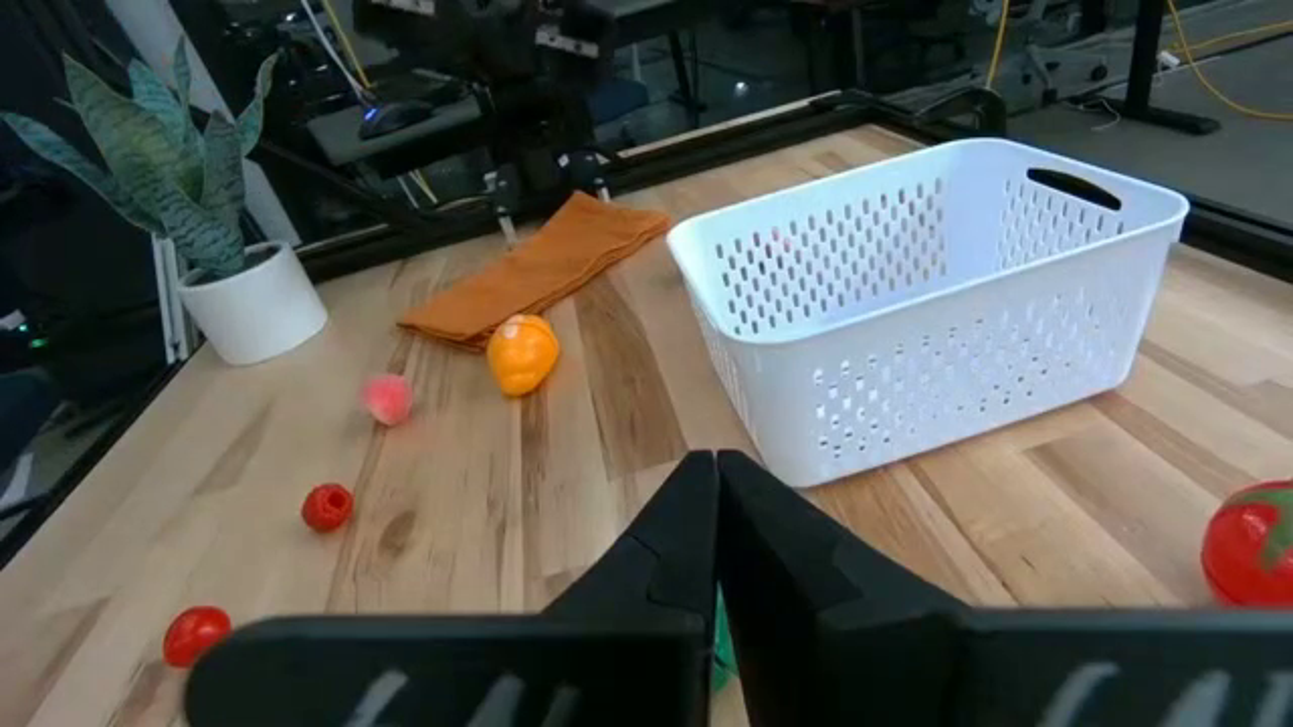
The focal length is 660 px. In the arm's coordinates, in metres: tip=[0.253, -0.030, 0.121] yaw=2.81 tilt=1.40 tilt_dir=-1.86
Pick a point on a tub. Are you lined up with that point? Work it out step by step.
Tub: pixel (940, 303)
Going straight down, the gripper lands: below the picture
Error right in the picture ≈ 0.084 m
Error up in the picture ≈ 0.137 m
Picture right, in the arm's axes = (cos(yaw), sin(yaw)) = (cos(2.81), sin(2.81)) = (-0.946, 0.326)
Picture up, in the arm's axes = (-sin(yaw), cos(yaw)) = (-0.326, -0.946)
Move = error right × picture right + error up × picture up = 0.084 × (-0.946, 0.326) + 0.137 × (-0.326, -0.946) = (-0.124, -0.102) m
Goal = tip + move = (0.253, -0.030) + (-0.124, -0.102) = (0.129, -0.132) m
Length of the move = √((-0.124)² + (-0.102)²) = 0.161 m
Lined up (within 0.02 m)? 0.161 ≥ 0.02, so no
